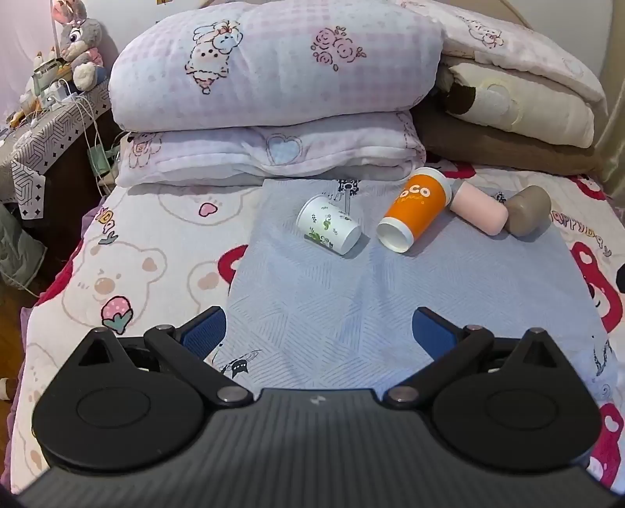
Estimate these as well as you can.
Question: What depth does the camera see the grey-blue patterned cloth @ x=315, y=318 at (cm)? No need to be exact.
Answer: 37cm

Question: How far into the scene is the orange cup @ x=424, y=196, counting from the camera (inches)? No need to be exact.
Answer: 17in

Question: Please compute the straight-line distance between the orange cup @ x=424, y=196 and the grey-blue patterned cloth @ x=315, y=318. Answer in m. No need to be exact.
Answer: 0.24m

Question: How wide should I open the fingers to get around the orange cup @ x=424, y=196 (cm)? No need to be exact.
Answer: 7cm

